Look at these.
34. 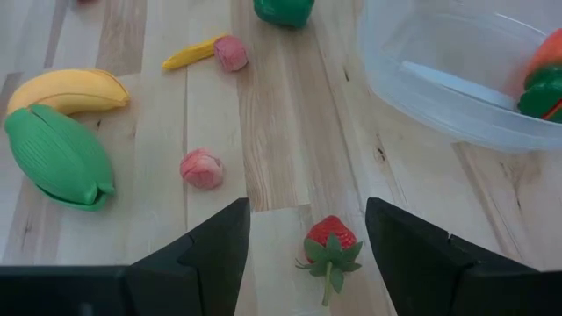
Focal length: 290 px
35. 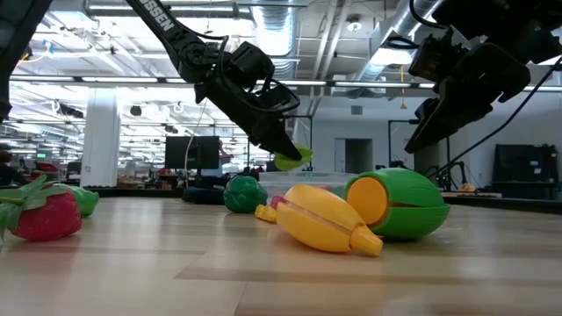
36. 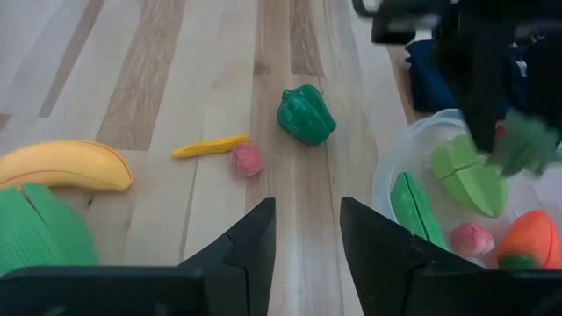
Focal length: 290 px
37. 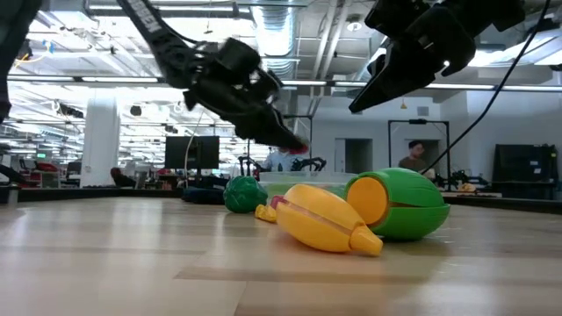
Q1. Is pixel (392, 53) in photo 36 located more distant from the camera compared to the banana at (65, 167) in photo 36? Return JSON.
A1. {"value": true}

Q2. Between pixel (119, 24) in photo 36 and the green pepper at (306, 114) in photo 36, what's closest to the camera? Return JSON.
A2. {"value": "green pepper at (306, 114) in photo 36"}

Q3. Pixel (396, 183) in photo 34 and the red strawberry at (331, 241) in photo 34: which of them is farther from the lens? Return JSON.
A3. {"value": "pixel (396, 183) in photo 34"}

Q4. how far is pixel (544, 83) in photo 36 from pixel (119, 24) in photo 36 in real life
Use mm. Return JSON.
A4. {"value_mm": 394}

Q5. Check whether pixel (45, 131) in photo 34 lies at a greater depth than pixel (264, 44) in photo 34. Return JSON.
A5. {"value": false}

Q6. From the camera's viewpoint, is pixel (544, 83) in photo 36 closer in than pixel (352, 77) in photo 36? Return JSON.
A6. {"value": true}

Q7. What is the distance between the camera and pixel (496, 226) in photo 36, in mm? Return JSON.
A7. {"value_mm": 270}

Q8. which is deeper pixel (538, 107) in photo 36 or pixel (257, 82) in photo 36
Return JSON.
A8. {"value": "pixel (257, 82) in photo 36"}

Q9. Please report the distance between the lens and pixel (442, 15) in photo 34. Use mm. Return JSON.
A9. {"value_mm": 263}

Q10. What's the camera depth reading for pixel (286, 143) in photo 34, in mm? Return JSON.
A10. {"value_mm": 222}

